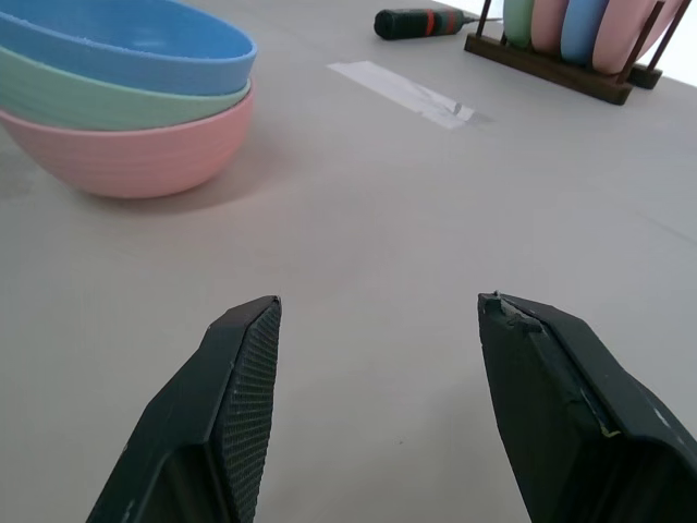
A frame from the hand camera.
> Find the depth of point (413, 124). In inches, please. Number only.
14.7
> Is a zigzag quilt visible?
no
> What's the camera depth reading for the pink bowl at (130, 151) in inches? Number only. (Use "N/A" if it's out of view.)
7.8
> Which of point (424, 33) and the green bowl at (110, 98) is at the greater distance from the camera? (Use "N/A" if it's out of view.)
point (424, 33)
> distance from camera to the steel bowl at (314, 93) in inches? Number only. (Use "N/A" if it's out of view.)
N/A
